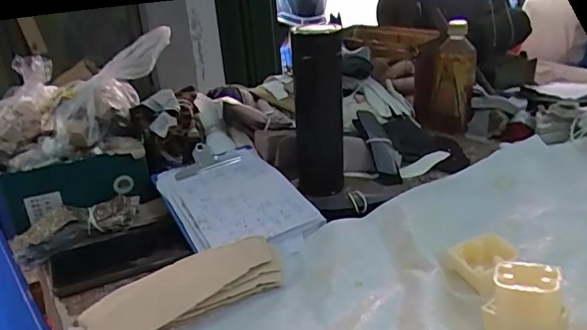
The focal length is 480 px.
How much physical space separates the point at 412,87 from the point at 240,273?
1.809 feet

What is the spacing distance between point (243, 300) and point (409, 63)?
0.576 meters

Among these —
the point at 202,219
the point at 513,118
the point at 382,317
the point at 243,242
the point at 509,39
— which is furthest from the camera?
the point at 509,39

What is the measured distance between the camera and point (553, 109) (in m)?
0.780

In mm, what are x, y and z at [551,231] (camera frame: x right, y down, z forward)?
(296, 76, 550)

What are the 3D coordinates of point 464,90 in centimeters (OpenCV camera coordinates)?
(29.9, -13.0, 84.0)

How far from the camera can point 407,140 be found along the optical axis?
2.681 ft

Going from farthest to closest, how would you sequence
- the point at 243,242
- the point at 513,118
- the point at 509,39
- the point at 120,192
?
the point at 509,39 > the point at 513,118 > the point at 120,192 > the point at 243,242

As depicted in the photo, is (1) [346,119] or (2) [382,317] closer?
(2) [382,317]

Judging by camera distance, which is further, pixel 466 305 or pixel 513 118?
pixel 513 118

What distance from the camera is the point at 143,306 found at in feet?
1.380

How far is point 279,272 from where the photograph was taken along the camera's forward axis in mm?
486

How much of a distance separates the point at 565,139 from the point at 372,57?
0.355 metres

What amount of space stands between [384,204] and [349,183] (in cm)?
9.5

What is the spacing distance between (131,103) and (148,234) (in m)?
0.215

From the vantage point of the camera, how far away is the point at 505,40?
1003 millimetres

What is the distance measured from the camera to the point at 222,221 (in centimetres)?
56.8

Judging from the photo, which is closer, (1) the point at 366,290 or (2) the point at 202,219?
(1) the point at 366,290

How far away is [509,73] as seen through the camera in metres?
1.010

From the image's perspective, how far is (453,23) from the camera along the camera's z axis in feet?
2.741

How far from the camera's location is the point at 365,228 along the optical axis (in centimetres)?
57.6

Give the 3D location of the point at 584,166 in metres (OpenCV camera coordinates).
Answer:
(0.412, 0.001, 0.680)

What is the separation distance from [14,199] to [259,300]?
31.4 cm
